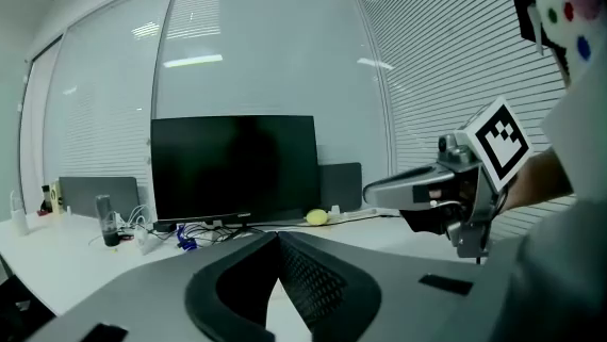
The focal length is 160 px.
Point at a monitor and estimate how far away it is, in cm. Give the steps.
Pixel: (252, 167)
Edge pixels: (234, 116), (236, 215)
Apparent span = √((236 − 234)² + (215 − 116)²) = 99 px
Physical span ≈ 36.3 cm
Distance from the camera = focal length × physical span / apparent span = 160 × 36.3 / 99 = 58.7 cm
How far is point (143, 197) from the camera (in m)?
0.679
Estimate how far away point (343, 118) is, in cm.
82.2
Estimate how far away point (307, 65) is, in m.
0.814
